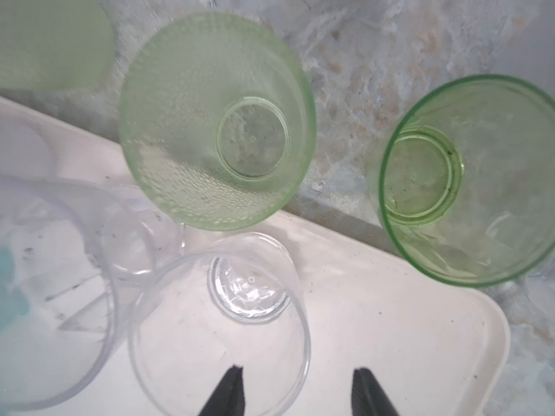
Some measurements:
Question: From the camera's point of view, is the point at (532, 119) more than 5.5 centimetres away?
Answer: Yes

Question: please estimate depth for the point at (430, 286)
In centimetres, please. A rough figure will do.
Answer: 19 centimetres

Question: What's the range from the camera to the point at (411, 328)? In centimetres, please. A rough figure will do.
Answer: 20 centimetres

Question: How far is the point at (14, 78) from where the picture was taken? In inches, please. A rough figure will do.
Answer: 6 inches

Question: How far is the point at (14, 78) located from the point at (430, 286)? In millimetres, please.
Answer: 240 millimetres

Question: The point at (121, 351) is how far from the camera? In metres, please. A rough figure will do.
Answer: 0.22 metres

